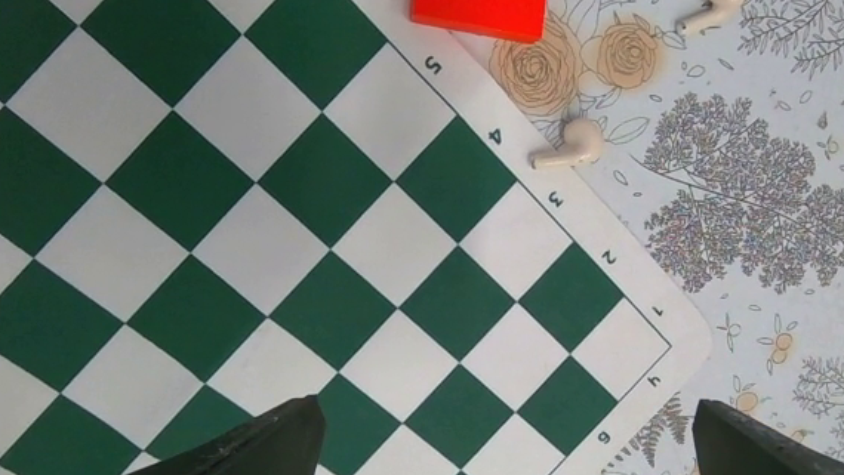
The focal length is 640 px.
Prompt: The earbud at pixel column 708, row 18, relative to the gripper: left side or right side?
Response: The answer is right.

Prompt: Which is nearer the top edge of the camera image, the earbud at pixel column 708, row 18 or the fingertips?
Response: The earbud at pixel column 708, row 18 is nearer the top of the camera image than the fingertips.

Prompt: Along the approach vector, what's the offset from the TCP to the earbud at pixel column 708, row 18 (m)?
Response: 0.195m more.

